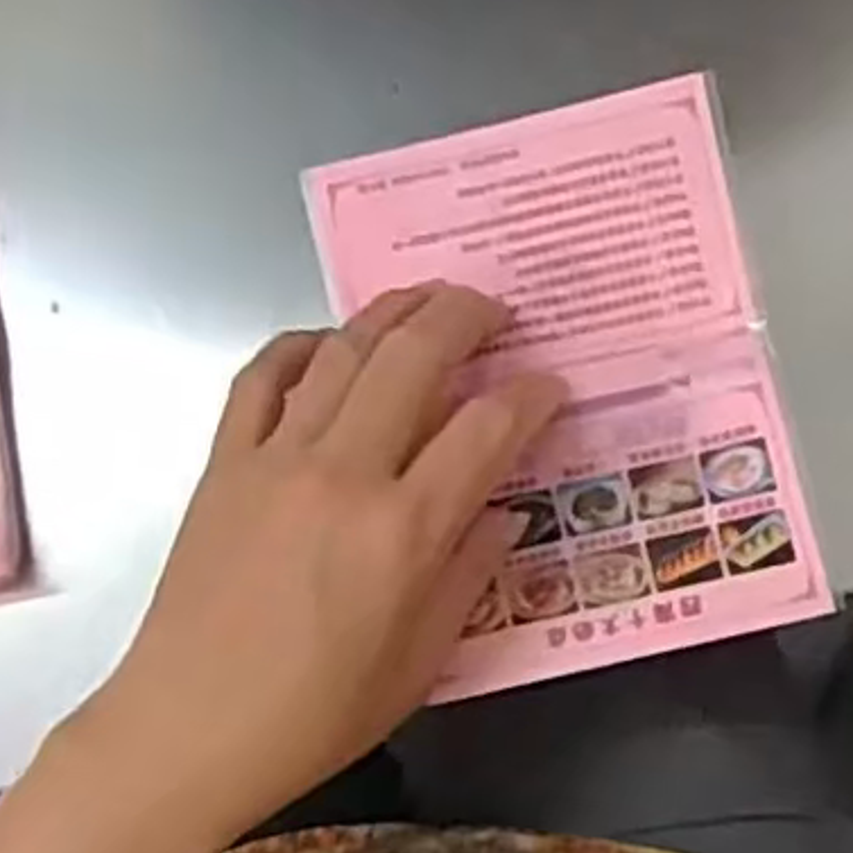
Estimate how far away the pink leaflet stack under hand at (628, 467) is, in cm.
39.7
